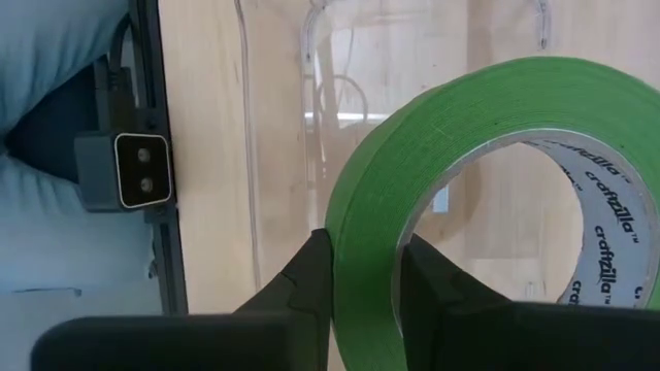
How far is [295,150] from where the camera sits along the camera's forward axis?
0.714 feet

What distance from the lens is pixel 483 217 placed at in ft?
0.688

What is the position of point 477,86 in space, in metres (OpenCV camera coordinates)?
(0.038, -0.025, 0.083)

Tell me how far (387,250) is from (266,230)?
0.149m

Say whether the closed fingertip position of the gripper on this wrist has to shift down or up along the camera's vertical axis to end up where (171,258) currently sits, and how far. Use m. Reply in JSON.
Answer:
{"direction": "down", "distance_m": 0.031}

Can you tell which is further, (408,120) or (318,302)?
(408,120)

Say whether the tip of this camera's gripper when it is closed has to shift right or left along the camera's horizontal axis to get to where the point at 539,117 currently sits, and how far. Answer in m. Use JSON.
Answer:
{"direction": "right", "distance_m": 0.044}

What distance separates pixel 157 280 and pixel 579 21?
1.047ft

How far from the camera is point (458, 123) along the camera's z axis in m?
0.084

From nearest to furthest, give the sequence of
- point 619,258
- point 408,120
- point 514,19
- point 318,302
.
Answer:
point 318,302 → point 408,120 → point 619,258 → point 514,19

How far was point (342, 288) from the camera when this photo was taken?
0.087 meters

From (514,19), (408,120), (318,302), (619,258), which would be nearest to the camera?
(318,302)

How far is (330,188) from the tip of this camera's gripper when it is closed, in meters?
0.111

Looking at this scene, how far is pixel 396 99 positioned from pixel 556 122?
0.128 metres

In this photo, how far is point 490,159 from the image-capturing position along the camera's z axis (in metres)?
0.205

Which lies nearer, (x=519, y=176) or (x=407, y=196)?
(x=407, y=196)

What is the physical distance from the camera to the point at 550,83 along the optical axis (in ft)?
0.275

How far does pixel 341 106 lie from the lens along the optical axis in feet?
0.692

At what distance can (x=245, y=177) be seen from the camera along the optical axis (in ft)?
0.734

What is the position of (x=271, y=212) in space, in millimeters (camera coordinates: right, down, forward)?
(-37, 17, 224)

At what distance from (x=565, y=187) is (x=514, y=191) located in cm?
3.1

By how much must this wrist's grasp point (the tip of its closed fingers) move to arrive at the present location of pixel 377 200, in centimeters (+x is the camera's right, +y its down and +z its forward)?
(0.2, -1.5, -2.4)

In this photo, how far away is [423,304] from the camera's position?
0.070 m

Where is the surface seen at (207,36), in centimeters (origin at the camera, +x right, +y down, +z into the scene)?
(-7.7, -9.7, 21.4)

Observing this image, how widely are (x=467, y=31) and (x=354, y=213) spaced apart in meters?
0.169

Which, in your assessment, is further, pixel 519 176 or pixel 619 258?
pixel 519 176
